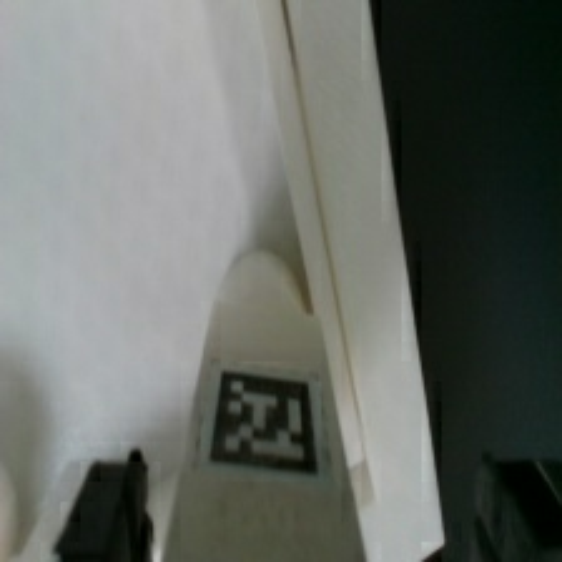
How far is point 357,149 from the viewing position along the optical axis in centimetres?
10.8

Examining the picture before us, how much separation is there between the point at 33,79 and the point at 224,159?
59mm

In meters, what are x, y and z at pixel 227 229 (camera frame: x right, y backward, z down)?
(-0.020, -0.134, -0.009)

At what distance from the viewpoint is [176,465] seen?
0.484 ft

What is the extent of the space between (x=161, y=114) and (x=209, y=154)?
1.6 cm

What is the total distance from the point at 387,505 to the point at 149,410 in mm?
85

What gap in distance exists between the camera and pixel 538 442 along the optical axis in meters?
0.16

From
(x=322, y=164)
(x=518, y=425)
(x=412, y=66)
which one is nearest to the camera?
(x=322, y=164)

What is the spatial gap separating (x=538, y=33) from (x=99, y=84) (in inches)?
5.64

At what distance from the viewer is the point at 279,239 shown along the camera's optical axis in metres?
0.14

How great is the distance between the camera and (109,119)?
12.5cm

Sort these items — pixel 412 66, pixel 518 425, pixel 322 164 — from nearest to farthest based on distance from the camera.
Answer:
pixel 322 164
pixel 412 66
pixel 518 425

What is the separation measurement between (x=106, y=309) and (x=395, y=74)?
0.11 metres

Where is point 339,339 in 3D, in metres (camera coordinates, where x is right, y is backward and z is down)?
(0.016, -0.117, 0.011)

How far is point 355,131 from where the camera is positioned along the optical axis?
4.21 inches

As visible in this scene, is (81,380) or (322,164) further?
(81,380)

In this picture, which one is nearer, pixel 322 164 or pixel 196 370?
pixel 322 164

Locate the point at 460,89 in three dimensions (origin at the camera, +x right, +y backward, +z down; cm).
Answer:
(5.9, -13.4, -3.6)

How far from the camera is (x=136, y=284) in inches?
5.32

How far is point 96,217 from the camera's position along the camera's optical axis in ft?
0.43

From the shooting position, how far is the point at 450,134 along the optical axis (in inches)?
5.37

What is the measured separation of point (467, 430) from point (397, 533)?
4.6 centimetres
